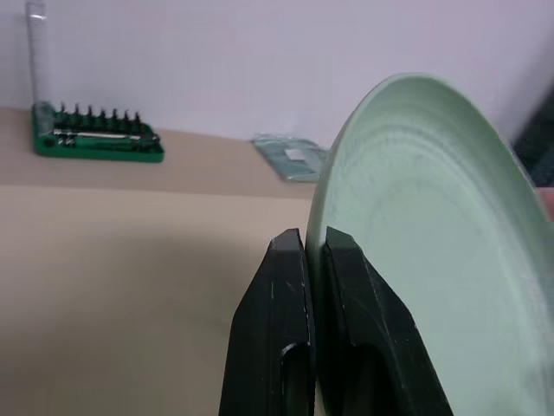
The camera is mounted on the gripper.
> How far away does pixel <237, 330> sit from the point where this was shot, in inches? Return JSON.
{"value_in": 2.5}
> which is nearer, pixel <479, 279> or pixel <288, 308>
Return JSON.
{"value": "pixel <288, 308>"}
> How far off is pixel <237, 330> from pixel <460, 190>, in inches? Return JSON.
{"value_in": 6.7}
> what is distance between pixel <494, 173> and pixel <301, 263>
Answer in inches. Return JSON.
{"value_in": 7.2}
> depth from camera for pixel <301, 263>
Answer in inches. Return JSON.
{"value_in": 2.9}
